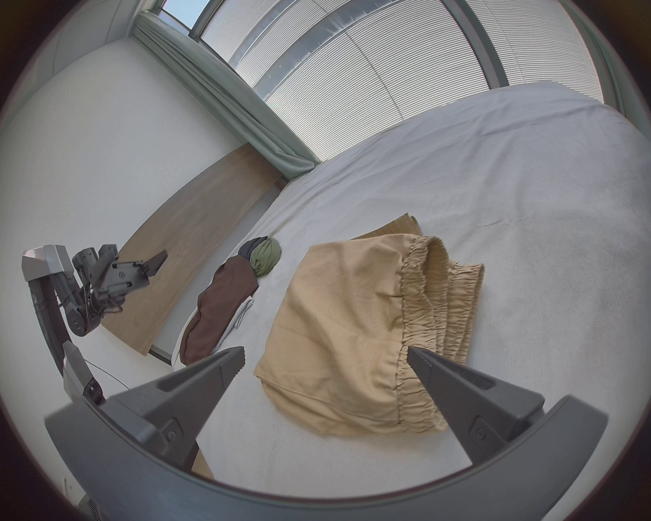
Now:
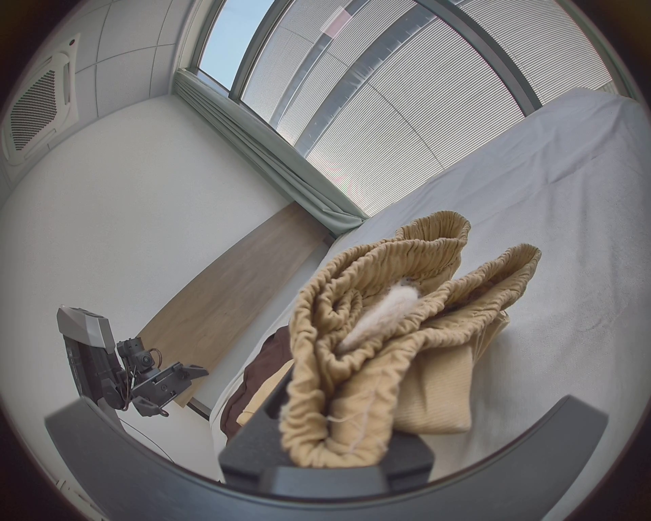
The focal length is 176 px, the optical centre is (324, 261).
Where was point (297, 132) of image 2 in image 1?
[259, 74]
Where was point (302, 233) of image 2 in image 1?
[255, 175]
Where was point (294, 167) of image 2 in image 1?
[250, 107]
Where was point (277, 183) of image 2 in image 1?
[230, 124]
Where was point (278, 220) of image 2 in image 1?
[229, 162]
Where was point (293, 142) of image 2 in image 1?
[252, 84]
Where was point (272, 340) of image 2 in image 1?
[223, 268]
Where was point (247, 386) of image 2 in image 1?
[201, 312]
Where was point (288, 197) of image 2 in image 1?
[241, 138]
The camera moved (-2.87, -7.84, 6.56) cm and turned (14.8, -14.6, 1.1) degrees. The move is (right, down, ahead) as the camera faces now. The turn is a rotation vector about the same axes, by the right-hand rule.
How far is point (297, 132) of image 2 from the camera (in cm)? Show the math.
Match in image 1: (259, 74)
Lens distortion: too large to triangulate
Depth by eye: about 110.4 cm
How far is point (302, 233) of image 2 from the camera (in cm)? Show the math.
Match in image 1: (255, 175)
Lens distortion: too large to triangulate
Depth by eye: about 131.5 cm
